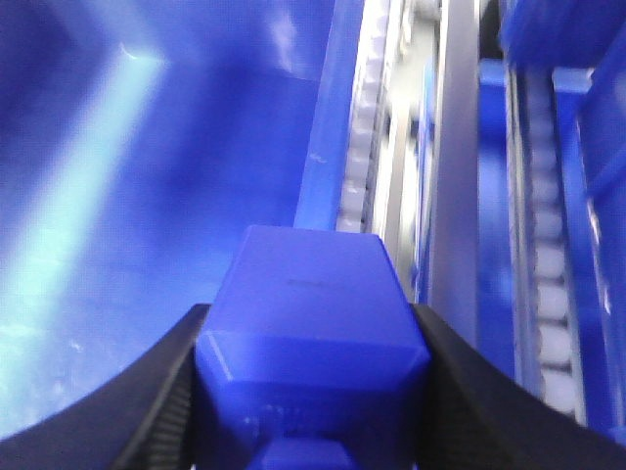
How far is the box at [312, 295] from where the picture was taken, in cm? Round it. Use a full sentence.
The box at [312, 295] lies at roughly 10 cm from the camera.

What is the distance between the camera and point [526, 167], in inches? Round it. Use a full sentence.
The z-distance from the camera to point [526, 167] is 19 in.

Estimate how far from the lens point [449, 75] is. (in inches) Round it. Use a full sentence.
Seen from the camera, point [449, 75] lies at a depth of 19 in.

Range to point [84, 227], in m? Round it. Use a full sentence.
Point [84, 227] appears at a camera distance of 0.41 m.

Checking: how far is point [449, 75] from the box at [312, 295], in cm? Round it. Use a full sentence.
A string stretched from point [449, 75] to the box at [312, 295] would measure 45 cm.

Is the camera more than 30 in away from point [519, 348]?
No

